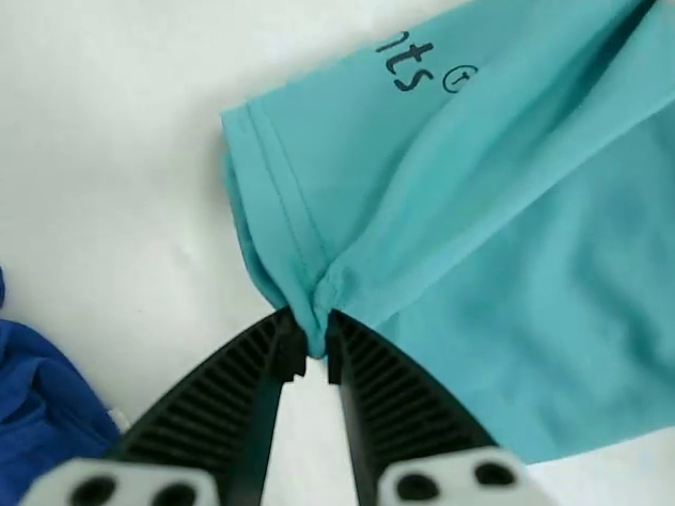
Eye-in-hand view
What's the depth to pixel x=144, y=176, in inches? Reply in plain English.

In camera coordinates, pixel x=144, y=176 has a depth of 7.9 inches.

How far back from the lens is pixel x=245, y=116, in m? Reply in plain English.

Relative to the camera, pixel x=245, y=116 sits at a depth of 0.172 metres.

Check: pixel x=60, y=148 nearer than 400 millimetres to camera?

Yes.

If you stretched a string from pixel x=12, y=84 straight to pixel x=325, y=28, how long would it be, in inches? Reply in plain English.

The estimated distance from pixel x=325, y=28 to pixel x=12, y=84 is 5.1 inches.

